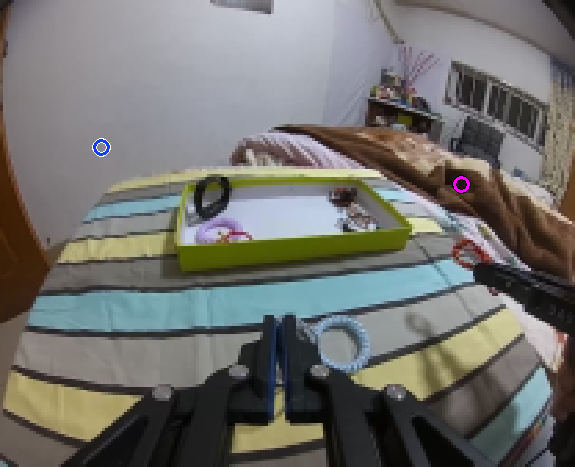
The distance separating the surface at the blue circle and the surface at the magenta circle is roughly 1.467 metres.
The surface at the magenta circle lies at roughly 0.616 metres from the camera.
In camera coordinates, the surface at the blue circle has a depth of 0.878 metres.
